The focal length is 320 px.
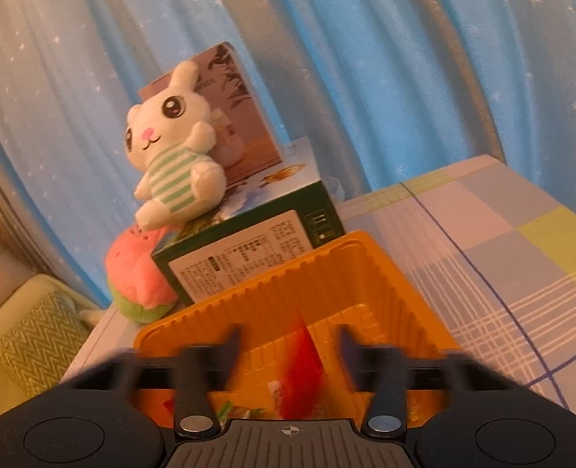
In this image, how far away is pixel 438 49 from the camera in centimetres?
42.3

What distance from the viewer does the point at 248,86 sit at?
391 mm

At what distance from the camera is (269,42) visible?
0.460 meters

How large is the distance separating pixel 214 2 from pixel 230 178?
0.411 metres

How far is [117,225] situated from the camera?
0.954 meters

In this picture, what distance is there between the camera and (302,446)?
49 mm

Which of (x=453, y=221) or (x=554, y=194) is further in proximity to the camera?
(x=554, y=194)

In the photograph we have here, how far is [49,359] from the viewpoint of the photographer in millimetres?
861

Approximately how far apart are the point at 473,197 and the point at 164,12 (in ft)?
2.225

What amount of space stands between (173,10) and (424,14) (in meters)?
0.489

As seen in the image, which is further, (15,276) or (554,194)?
(15,276)

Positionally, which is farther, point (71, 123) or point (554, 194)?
point (71, 123)

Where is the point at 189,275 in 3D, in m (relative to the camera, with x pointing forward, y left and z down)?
(0.343, 0.109, 0.045)

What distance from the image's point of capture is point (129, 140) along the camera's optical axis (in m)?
0.343

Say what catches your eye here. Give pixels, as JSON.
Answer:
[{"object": "blurred red packet", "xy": [300, 369]}]

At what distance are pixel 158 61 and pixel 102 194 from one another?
1.640 ft

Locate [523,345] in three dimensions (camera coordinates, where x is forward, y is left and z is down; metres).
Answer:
(0.190, -0.186, 0.084)

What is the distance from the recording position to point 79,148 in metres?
0.806
